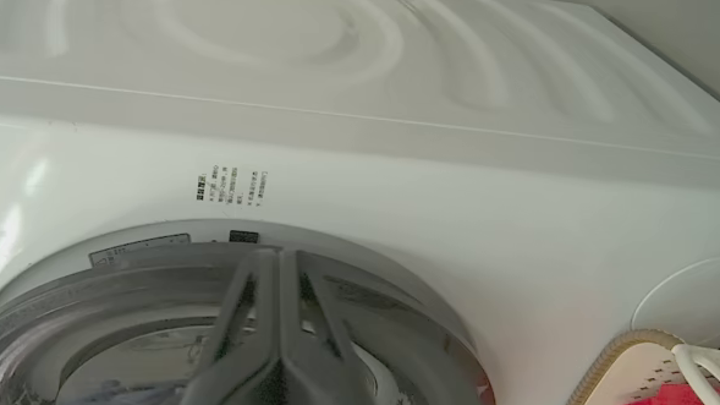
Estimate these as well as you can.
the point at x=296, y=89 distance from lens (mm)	452
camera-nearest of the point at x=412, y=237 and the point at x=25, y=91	point at x=25, y=91
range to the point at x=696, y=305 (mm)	538
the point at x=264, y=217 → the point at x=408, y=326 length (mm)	128
